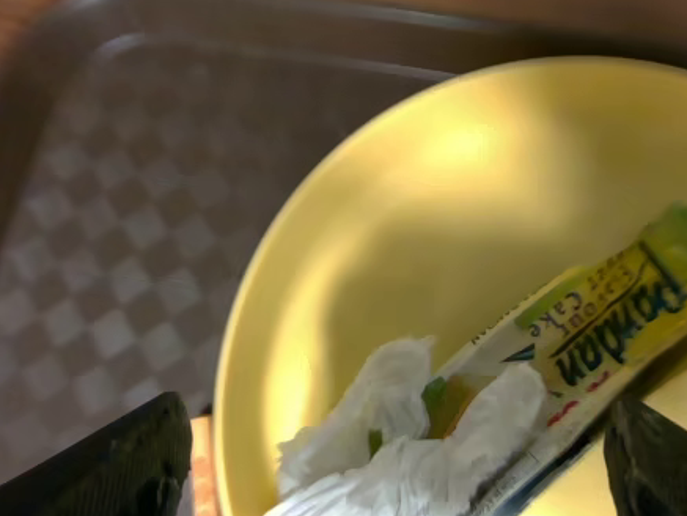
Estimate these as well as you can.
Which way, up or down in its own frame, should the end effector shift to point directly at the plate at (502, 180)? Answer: up
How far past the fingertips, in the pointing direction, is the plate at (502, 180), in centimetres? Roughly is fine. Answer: 7 cm
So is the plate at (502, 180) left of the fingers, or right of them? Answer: right
